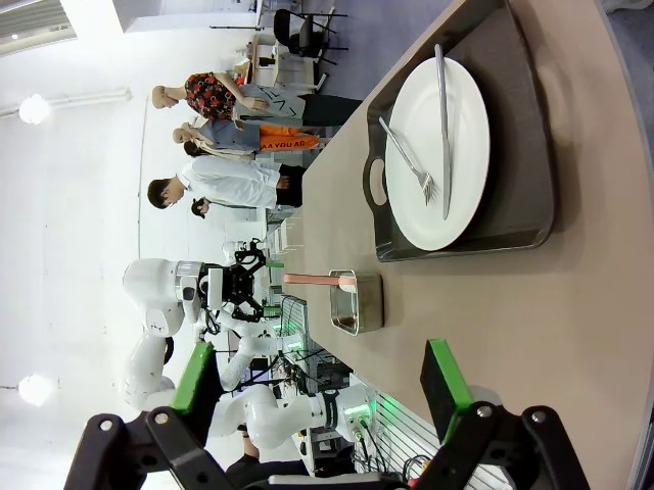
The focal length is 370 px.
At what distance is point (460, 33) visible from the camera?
398 millimetres

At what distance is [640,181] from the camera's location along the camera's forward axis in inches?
8.34

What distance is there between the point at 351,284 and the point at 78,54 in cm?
510.7

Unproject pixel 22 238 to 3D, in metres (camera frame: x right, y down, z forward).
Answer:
(-3.764, -0.164, 3.469)

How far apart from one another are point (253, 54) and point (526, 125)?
407.3 centimetres

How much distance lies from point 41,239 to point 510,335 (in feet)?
16.020

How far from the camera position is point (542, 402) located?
1.029 ft

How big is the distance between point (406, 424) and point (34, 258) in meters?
4.621

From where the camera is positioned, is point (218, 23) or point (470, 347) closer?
point (470, 347)

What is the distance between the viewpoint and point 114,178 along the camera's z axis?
3883mm

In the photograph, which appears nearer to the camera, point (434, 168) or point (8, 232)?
point (434, 168)

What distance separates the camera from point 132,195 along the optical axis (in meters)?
3.951

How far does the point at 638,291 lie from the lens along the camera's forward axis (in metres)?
0.218

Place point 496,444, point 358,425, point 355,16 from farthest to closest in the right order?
point 355,16, point 358,425, point 496,444

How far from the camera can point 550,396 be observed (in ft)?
0.998

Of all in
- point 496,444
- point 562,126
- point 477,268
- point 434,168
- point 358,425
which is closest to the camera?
point 496,444

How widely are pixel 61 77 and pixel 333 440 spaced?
513.6 cm

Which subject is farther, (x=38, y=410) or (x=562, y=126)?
(x=38, y=410)

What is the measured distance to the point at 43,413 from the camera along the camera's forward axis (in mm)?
3412

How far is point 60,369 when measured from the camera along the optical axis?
11.677ft

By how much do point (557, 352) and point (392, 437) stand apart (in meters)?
0.809

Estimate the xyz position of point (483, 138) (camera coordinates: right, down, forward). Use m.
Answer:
(0.171, -0.125, 0.371)

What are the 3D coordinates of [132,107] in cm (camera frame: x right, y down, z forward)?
(-243.2, -179.1, 392.9)
